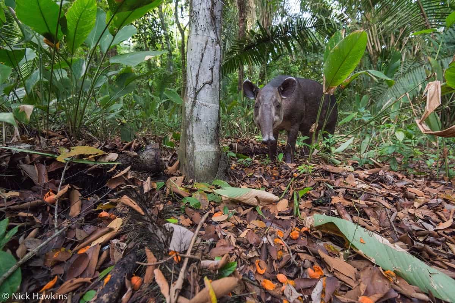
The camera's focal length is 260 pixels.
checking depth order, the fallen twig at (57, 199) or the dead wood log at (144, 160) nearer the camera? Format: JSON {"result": "fallen twig"}
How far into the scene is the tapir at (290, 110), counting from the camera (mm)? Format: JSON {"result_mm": 3012}
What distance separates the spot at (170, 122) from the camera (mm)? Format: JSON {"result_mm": 3370}
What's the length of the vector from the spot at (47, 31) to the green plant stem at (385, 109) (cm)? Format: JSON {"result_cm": 269.8}
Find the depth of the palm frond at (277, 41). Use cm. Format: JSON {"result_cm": 502.5}
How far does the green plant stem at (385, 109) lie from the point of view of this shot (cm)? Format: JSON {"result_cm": 231.0}
